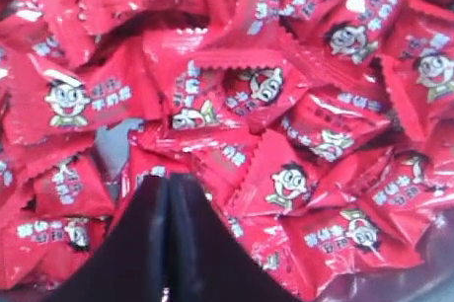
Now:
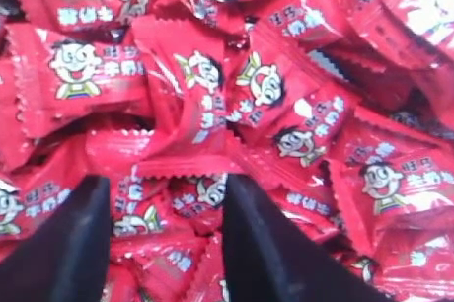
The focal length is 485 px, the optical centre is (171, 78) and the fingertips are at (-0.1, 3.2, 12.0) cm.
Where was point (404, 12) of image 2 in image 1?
out of view
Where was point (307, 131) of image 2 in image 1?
[360, 26]
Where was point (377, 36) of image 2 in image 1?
out of view
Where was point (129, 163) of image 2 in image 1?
[185, 60]
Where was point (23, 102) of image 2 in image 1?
[83, 0]
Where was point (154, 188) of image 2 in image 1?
[210, 82]
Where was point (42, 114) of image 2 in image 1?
[103, 11]
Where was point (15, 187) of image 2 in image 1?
[81, 81]
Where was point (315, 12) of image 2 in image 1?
out of view
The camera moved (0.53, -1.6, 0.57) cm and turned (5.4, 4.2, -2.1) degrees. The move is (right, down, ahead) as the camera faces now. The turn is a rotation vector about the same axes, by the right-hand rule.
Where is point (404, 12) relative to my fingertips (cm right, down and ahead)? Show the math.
In image 1: out of view, so can't triangulate
Depth ≈ 13.0 cm
Right of the camera = (x - centre x) * depth / focal length = (404 - 171) * 13.0 / 485 = 6.2 cm
Down from the camera = (y - centre y) * depth / focal length = (12 - 78) * 13.0 / 485 = -1.8 cm
Offset = (right, down, depth) - fingertips = (6.2, -1.8, 13.0) - (-0.1, 3.2, 12.0) = (6.3, -5.0, 1.0) cm
Would the fingertips close on that exact spot? no
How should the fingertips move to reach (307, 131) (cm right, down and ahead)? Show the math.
In image 1: (360, 26)
Lens distortion: small
Corrected for the turn = (360, 26) rotated by (-5.4, -4.2, 2.1) degrees = (320, 79)
Shift in y = 79 - 131 = -52 px
Pixels from centre = 79 - 78 = 1 px
Depth = (focal length * move down - pixels from centre * move ahead) / shift = (485 * (-1.6) - 1 * 0.57) / (-52) = (-776 - 0.57) / (-52) = -776.57 / (-52) = 14.9 cm
Right of the camera = (x - centre x) * depth / focal length = (307 - 171) * 14.9 / 485 = 4.2 cm
Down from the camera = (y - centre y) * depth / focal length = (131 - 78) * 14.9 / 485 = 1.6 cm
Offset = (right, down, depth) - fingertips = (4.2, 1.6, 14.9) - (-0.1, 3.2, 12.0) = (4.3, -1.6, 2.9) cm
Would the fingertips close on that exact spot? no
